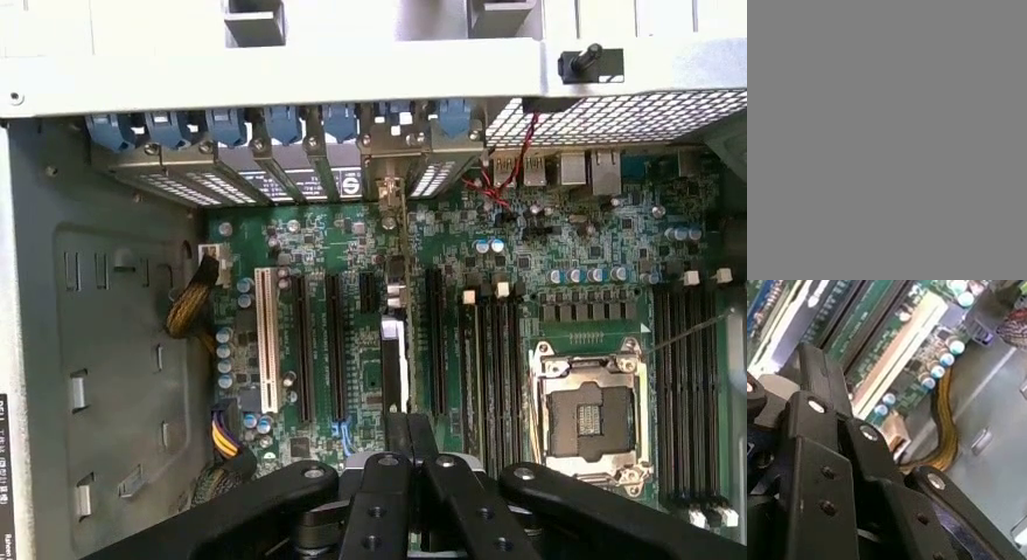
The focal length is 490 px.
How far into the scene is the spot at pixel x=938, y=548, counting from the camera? 3.6 inches.
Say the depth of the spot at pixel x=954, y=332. 11.3 inches.
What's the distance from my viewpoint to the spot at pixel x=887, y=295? 10.4 inches.
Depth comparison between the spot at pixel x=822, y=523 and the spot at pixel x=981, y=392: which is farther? The spot at pixel x=981, y=392.
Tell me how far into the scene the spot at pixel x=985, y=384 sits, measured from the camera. 10.9 inches.
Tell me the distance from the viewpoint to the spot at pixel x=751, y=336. 10.6 inches.
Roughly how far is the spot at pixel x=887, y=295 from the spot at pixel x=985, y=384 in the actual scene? 2.8 inches.
